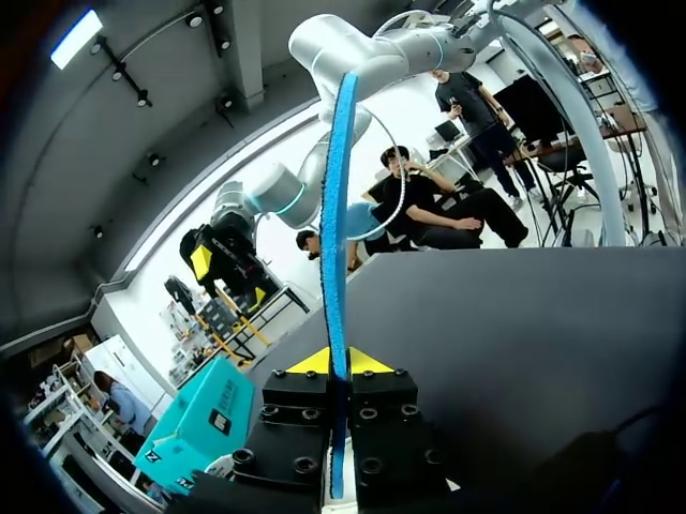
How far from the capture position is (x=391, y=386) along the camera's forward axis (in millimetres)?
71

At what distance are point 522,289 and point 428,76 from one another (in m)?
5.772

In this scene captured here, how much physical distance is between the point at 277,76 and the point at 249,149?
1297mm

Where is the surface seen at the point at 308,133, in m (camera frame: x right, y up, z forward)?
(-0.522, 2.054, 3.165)

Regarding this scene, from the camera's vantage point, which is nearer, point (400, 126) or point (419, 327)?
point (419, 327)

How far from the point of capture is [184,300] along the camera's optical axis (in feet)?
6.898

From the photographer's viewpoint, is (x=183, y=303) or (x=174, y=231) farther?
(x=174, y=231)

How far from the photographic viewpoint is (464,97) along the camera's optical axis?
1.376 m

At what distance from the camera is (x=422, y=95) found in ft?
11.817

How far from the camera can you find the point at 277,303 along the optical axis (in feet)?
10.060

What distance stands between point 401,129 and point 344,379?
432.9cm

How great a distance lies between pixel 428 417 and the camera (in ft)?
0.680

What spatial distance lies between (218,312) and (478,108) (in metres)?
3.560

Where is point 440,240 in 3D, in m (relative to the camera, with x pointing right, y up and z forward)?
(0.580, 0.128, 1.237)

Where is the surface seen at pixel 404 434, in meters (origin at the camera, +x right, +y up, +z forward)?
(0.019, -0.053, 0.052)

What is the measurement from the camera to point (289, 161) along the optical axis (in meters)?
3.105

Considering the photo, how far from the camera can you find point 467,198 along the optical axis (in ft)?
4.183

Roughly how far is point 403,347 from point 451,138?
4.534 metres

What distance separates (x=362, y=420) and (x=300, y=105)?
3650 millimetres

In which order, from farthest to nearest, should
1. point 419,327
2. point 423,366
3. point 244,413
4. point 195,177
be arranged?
point 195,177
point 244,413
point 419,327
point 423,366

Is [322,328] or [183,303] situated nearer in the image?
[322,328]

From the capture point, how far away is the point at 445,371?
252 mm

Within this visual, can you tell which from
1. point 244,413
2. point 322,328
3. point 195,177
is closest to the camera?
point 244,413
